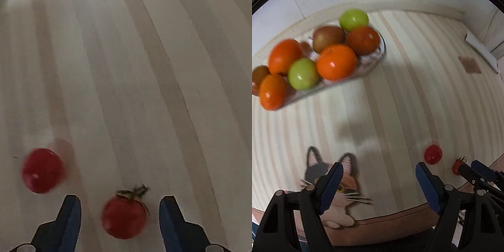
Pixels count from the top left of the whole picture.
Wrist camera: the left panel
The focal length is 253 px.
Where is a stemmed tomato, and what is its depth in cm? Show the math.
Location: (124, 217)
Edges: (102, 211), (148, 212)
Apparent size = sqrt((148 - 102)^2 + (212 - 211)^2) = 46 px
Actual size ≈ 2.8 cm
Depth = focal length * actual size / apparent size = 253 * 2.8 / 46 = 15.4 cm
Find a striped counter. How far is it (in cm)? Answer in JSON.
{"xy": [161, 45], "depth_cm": 16.6}
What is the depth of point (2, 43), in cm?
21.4
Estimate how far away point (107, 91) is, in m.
0.173
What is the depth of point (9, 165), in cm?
19.1
